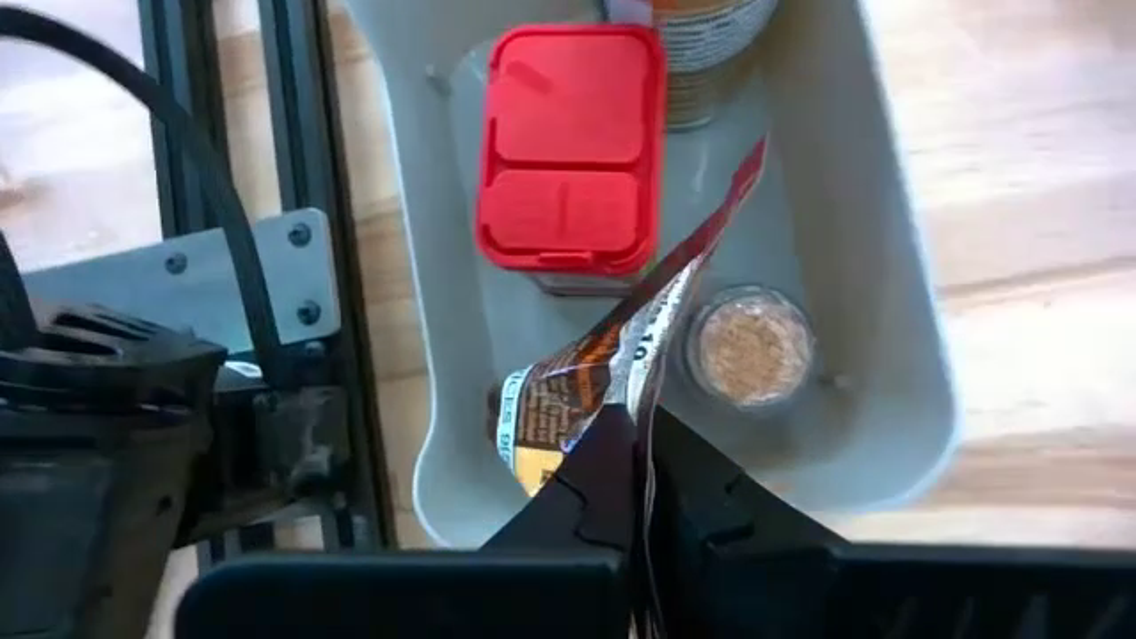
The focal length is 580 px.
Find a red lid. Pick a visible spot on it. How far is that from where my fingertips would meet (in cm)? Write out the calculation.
Where the fingertips would meet: at (626, 425), depth ~ 11.0 cm
Red lid: at (577, 77), depth ~ 15.0 cm
Ahead = object depth - fingertip depth = 15.0 - 11.0 = 4.0 cm
Right of the fingertips ~ -0.9 cm
Down from the fingertips ~ -8.4 cm
Total distance = sqrt(ahead**2 + right**2 + down**2) = sqrt(4.0**2 + (-0.9)**2 + (-8.4)**2) = 9.3 cm
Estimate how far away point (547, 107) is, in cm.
15.1
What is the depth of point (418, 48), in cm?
21.6
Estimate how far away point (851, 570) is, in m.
0.04
